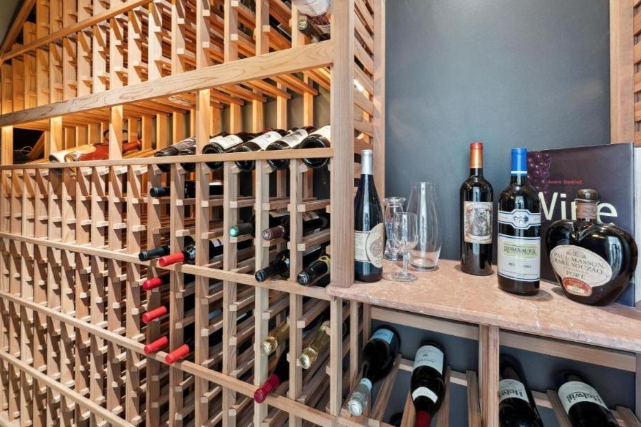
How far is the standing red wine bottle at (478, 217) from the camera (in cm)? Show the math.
Edge pixels: (477, 141), (477, 276)
True size ≈ 33.8 cm
Apparent size = 276 − 141 = 135 px
Focal length ≈ 290 px
Depth = focal length × true size / apparent size = 290 × 33.8 / 135 = 72.6 cm
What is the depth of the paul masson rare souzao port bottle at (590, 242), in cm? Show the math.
Edge pixels: (553, 222), (616, 300)
True size ≈ 18.6 cm
Apparent size = √((616 − 553)² + (300 − 222)²) = 100 px
Depth = focal length × true size / apparent size = 290 × 18.6 / 100 = 53.9 cm
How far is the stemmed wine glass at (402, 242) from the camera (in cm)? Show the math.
Edge pixels: (405, 211), (402, 281)
True size ≈ 17.4 cm
Apparent size = √((405 − 402)² + (281 − 211)²) = 70 px
Depth = focal length × true size / apparent size = 290 × 17.4 / 70 = 72.1 cm
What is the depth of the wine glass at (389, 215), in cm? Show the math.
Edge pixels: (394, 196), (394, 261)
True size ≈ 17.0 cm
Apparent size = 261 − 196 = 65 px
Depth = focal length × true size / apparent size = 290 × 17.0 / 65 = 75.8 cm
